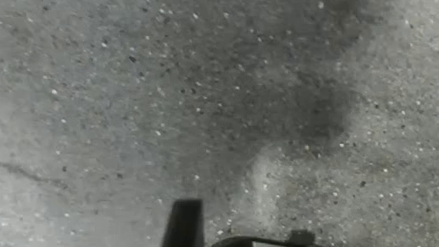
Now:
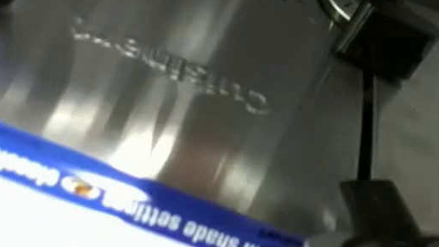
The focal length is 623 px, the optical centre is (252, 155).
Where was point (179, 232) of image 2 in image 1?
out of view
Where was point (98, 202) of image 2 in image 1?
out of view
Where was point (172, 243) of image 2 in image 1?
out of view
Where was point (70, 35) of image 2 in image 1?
out of view
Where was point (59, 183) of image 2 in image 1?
out of view
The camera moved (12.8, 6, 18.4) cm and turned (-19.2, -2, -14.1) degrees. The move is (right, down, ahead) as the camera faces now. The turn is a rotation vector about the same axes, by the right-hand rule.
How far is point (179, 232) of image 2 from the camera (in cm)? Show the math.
In image 1: out of view, so can't triangulate
Depth by eye ≈ 18.7 cm
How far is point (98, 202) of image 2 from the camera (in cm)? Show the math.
In image 1: out of view, so can't triangulate
Depth by eye ≈ 18.2 cm
